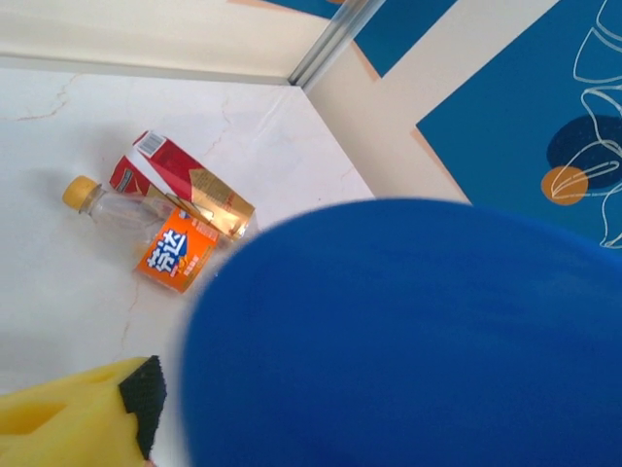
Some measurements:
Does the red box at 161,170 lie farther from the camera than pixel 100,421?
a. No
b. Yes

b. Yes

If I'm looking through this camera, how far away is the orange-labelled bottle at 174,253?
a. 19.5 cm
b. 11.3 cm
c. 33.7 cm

c. 33.7 cm

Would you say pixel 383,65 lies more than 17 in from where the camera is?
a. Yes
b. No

a. Yes

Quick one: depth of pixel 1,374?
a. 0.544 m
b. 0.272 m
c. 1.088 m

b. 0.272 m

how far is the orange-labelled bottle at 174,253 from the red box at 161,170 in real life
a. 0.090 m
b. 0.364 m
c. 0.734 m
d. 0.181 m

a. 0.090 m

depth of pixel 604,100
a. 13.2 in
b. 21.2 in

b. 21.2 in

